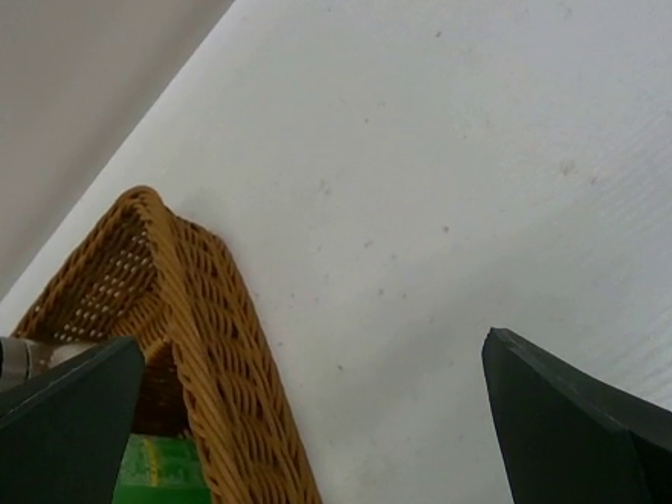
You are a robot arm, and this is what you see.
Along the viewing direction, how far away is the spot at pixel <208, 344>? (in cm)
30.3cm
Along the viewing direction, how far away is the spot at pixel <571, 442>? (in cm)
9.4cm
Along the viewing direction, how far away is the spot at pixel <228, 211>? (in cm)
41.4cm
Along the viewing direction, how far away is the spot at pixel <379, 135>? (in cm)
33.9cm
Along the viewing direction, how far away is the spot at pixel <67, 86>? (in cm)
54.4cm
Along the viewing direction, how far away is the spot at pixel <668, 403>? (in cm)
20.3cm
